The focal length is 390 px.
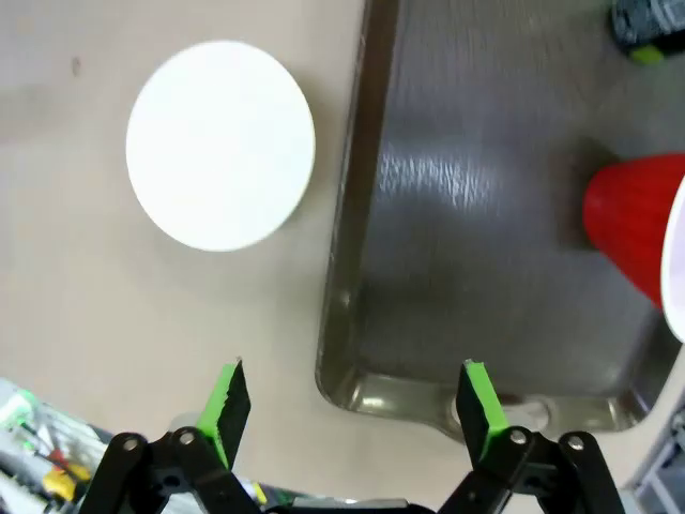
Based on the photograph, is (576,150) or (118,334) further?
(118,334)

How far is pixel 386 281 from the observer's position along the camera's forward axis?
0.836 ft

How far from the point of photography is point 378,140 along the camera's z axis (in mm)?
228

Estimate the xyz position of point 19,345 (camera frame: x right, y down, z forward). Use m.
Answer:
(-0.373, 0.091, 0.322)

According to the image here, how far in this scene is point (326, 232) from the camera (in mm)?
252

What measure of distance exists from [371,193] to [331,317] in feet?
0.267

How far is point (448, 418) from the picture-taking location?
0.857 feet

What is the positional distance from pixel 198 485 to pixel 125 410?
0.325 meters

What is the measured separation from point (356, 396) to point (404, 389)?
36 mm

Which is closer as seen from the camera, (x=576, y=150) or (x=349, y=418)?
(x=576, y=150)

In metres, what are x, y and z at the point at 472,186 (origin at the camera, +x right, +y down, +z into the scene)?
(0.078, -0.049, 0.231)

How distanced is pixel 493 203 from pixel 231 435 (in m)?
0.200

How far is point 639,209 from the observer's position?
148mm

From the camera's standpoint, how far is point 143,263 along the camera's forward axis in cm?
27.2

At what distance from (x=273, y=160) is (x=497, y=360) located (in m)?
0.205

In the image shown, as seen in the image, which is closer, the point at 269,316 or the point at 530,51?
the point at 530,51

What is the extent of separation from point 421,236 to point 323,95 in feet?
0.354

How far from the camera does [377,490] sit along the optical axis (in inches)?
12.58

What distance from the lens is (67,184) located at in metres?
0.259

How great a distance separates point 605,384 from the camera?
26.4 centimetres

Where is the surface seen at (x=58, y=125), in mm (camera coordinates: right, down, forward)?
(-241, -116, 245)
